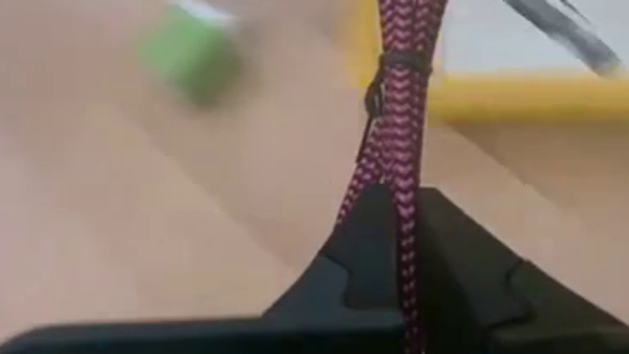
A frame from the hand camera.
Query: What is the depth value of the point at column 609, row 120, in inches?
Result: Estimated at 9.3 inches.
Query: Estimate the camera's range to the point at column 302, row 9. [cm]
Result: Depth: 28.5 centimetres.
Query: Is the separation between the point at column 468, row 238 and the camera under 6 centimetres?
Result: no
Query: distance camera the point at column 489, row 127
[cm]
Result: It's 24.5 centimetres away.
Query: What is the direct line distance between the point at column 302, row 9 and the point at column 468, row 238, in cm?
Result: Roughly 22.3 centimetres.
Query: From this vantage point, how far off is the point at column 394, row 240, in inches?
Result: Looks like 3.3 inches.
